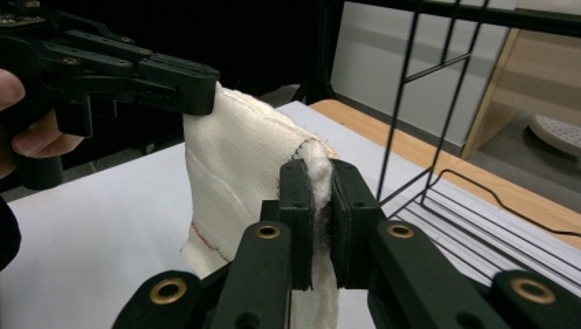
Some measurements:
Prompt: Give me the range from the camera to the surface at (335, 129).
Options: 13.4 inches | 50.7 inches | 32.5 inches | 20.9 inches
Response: 20.9 inches

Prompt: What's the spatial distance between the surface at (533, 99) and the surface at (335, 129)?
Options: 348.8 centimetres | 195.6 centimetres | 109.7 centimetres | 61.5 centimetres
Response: 109.7 centimetres

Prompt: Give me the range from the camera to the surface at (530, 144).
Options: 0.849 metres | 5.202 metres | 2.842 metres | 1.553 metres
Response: 1.553 metres

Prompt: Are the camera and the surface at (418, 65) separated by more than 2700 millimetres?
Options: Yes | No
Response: No

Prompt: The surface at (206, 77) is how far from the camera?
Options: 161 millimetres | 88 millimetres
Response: 161 millimetres

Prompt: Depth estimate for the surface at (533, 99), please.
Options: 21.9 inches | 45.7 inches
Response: 45.7 inches

